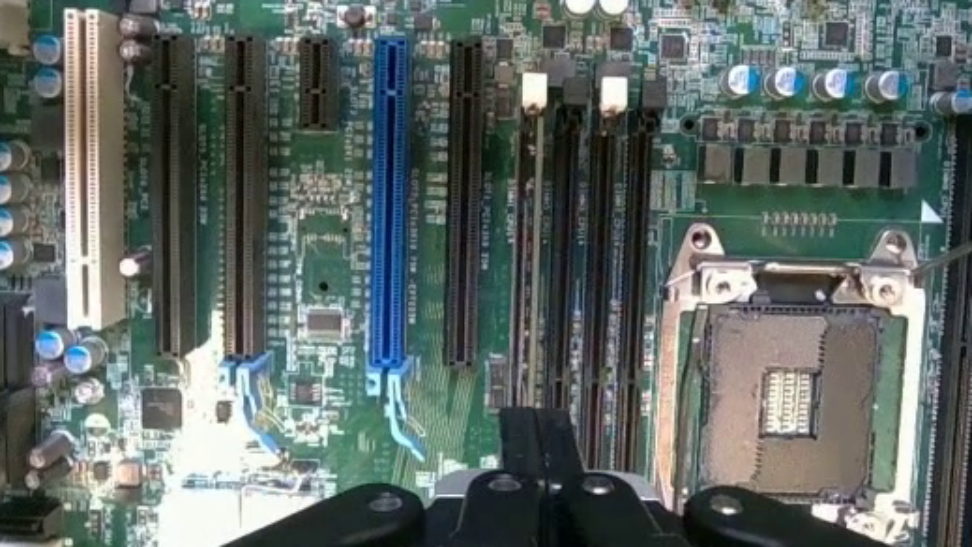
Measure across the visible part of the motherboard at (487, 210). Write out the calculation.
Physical size: about 26.9 cm
Edge pixels: (3, 243), (952, 180)
Size in pixels = sqrt((952 - 3)^2 + (243 - 180)^2) = 951 px
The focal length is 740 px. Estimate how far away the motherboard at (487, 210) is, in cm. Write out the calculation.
Depth = focal length * physical size / size in pixels = 740 * 26.9 / 951 = 20.9 cm
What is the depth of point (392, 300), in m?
0.205
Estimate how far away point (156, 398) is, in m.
0.214
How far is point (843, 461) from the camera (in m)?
0.213
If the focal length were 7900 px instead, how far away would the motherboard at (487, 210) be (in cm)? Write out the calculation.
Depth = focal length * physical size / size in pixels = 7900 * 26.9 / 951 = 223.5 cm
